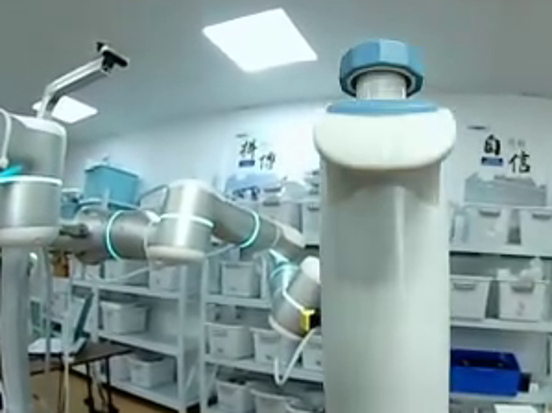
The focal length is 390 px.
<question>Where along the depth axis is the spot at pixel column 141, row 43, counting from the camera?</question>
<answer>~2.58 meters.</answer>
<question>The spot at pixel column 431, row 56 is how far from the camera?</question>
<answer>~2.35 meters.</answer>
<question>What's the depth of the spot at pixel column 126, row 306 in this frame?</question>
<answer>~3.16 meters.</answer>
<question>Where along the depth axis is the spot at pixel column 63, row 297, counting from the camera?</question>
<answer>~3.89 meters.</answer>
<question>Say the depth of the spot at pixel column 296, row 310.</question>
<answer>~0.76 meters.</answer>
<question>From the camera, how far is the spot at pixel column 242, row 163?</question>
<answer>~3.41 meters.</answer>
